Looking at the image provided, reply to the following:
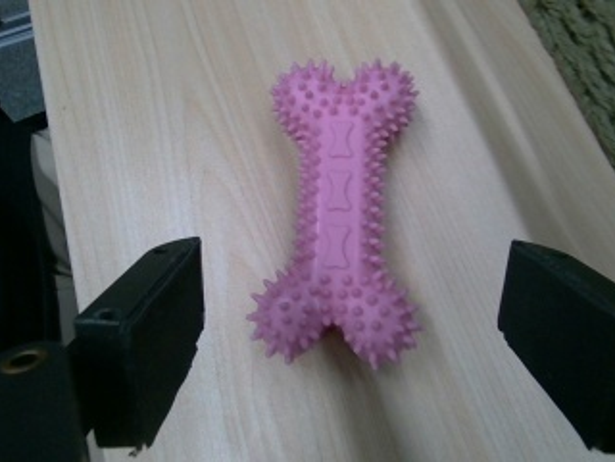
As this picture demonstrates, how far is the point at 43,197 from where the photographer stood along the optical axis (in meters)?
0.278

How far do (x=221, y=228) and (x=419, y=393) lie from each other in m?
0.103

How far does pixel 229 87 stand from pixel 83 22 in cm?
9.5

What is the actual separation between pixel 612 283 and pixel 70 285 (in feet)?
0.988

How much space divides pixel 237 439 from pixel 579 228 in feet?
0.512

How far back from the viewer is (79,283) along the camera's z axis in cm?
18.0

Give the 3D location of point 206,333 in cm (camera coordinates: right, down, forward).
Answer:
(-4.1, 4.1, 16.9)

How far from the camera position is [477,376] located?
153 mm

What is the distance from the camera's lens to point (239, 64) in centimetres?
20.4

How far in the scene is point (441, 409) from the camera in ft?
0.496

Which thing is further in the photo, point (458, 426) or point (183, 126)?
point (183, 126)

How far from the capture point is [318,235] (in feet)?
0.476

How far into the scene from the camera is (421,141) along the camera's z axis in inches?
7.17

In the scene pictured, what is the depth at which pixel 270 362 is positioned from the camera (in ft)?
0.534

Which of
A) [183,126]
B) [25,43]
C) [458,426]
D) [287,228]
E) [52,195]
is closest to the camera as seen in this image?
[458,426]

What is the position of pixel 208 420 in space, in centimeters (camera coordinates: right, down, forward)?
(-3.8, 7.2, 15.9)

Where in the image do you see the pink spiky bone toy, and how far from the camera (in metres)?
(339,206), 0.146 metres

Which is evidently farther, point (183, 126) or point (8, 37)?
point (8, 37)
